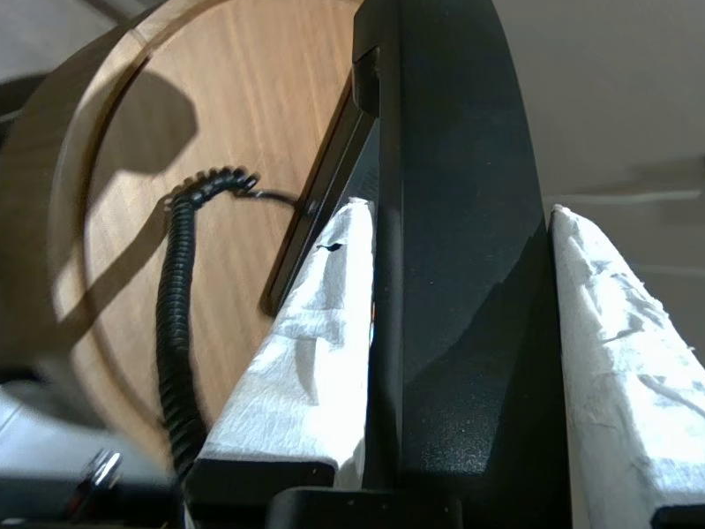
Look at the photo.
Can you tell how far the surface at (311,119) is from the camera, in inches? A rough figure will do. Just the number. 17
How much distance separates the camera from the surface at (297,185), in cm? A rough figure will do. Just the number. 43
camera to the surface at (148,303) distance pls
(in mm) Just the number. 372
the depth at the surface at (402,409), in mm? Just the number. 90
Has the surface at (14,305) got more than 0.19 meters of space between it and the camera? Yes
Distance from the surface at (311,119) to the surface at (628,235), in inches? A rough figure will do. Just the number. 29
